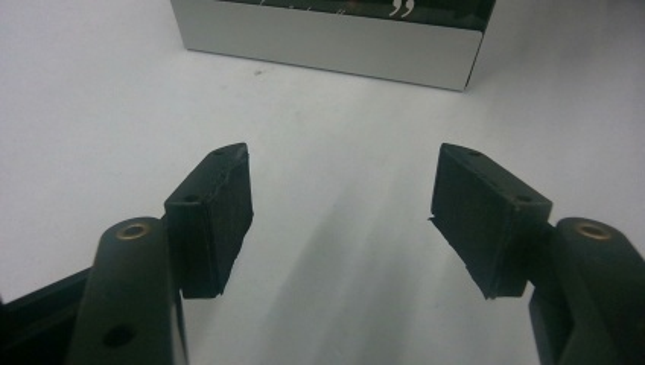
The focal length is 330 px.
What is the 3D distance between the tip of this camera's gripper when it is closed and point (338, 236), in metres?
0.035

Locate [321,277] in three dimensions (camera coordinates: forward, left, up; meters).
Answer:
(0.123, 0.000, -0.035)

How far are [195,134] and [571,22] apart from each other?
212 millimetres

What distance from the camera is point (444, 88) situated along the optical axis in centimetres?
16.5

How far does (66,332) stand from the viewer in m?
0.061

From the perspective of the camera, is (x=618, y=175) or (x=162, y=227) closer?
(x=162, y=227)

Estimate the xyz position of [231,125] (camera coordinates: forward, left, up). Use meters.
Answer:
(0.164, 0.045, 0.028)

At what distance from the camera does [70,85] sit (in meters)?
0.188

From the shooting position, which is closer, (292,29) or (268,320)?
(268,320)

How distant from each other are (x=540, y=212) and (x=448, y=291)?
57mm

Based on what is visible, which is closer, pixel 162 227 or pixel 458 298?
pixel 162 227

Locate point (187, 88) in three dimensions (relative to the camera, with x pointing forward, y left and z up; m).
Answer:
(0.179, 0.074, 0.051)

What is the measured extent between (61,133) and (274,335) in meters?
0.154

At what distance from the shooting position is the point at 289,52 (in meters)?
0.177

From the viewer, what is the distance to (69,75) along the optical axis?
0.193 m

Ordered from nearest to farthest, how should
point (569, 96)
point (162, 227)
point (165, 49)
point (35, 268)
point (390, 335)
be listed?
point (162, 227), point (390, 335), point (35, 268), point (569, 96), point (165, 49)

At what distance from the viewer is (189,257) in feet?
0.246

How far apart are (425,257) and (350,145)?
0.059 m

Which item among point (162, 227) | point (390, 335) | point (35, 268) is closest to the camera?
point (162, 227)

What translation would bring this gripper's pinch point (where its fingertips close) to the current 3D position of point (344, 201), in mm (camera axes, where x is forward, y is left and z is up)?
(30, -4, -12)

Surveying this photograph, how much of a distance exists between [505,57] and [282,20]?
0.387 ft

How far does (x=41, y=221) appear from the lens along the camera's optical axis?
145 millimetres

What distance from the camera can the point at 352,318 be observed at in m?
0.115

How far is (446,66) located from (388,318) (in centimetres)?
11.7

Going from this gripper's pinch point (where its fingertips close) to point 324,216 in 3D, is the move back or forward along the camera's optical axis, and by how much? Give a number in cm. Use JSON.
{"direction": "forward", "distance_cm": 2.8}

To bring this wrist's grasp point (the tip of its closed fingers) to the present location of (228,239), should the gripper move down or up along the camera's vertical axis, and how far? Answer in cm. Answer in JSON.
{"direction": "down", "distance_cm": 1.9}

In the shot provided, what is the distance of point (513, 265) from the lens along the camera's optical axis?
0.241ft
